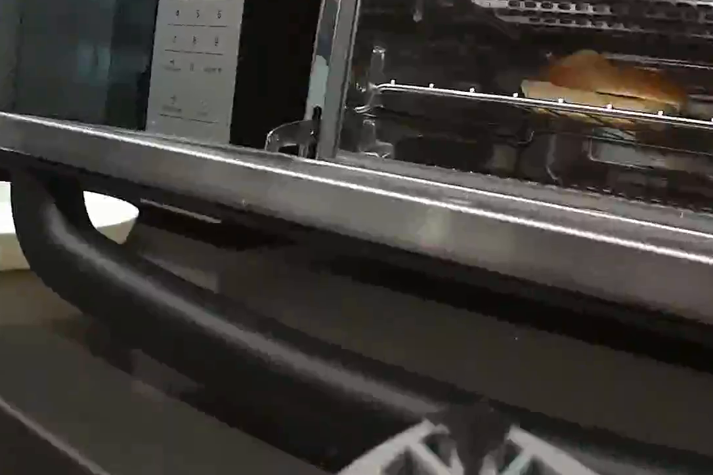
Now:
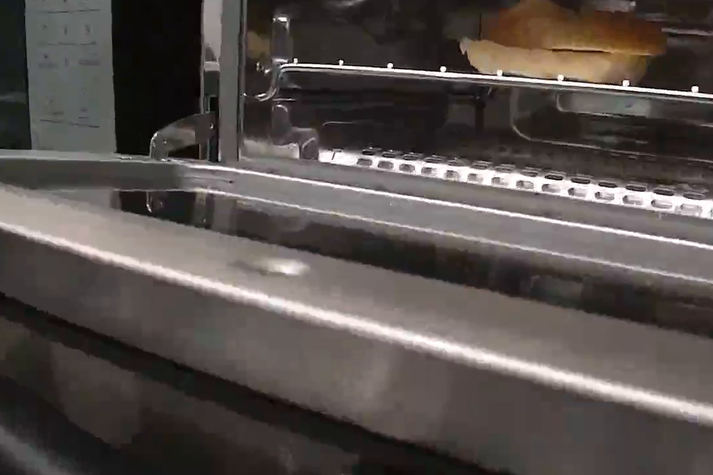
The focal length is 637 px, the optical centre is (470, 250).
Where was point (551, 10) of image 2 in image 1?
[597, 62]
